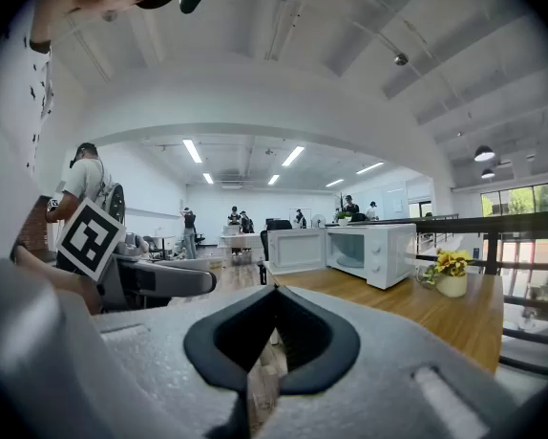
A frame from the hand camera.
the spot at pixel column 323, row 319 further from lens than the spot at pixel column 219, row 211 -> no
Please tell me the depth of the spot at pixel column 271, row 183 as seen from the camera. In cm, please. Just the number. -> 528
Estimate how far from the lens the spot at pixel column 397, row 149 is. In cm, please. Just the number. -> 208
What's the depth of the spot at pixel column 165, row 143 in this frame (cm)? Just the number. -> 297
